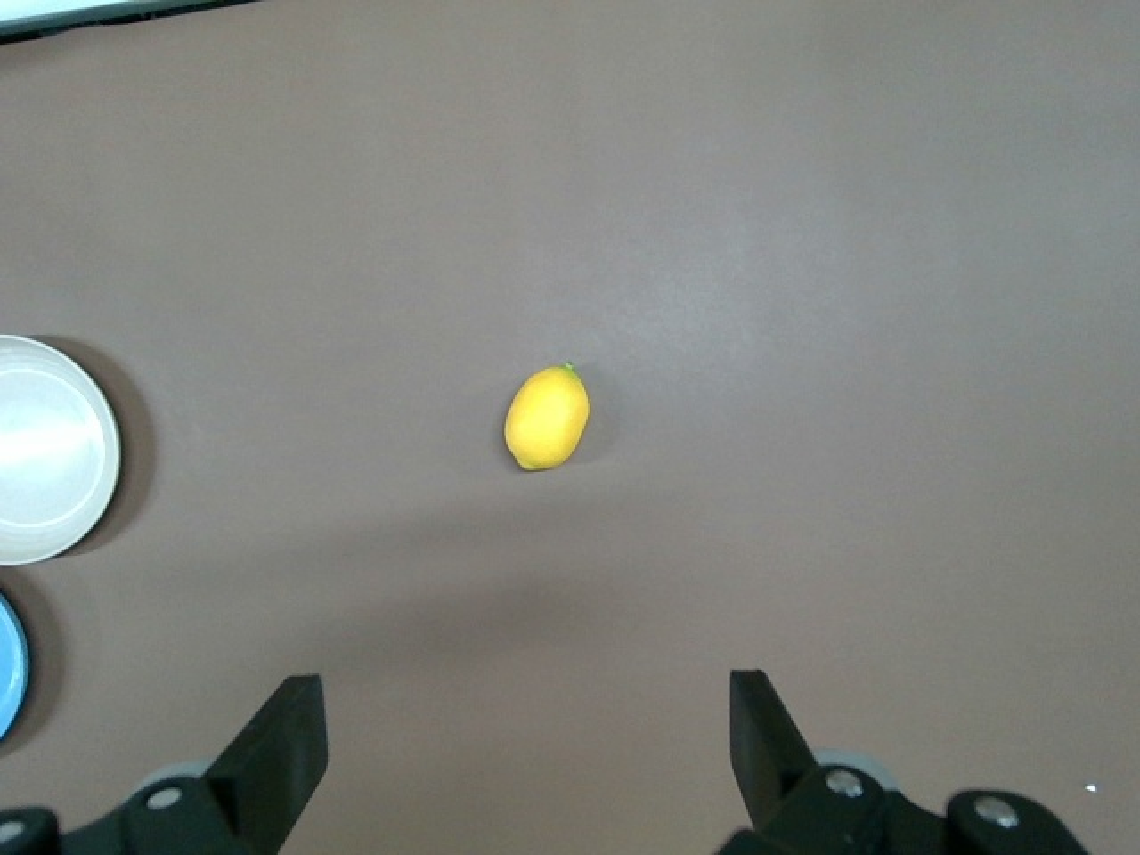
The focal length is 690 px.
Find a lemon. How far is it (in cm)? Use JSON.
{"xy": [547, 414], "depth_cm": 53.8}
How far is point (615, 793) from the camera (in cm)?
61.4
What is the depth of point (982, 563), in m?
0.591
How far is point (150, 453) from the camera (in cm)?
60.3
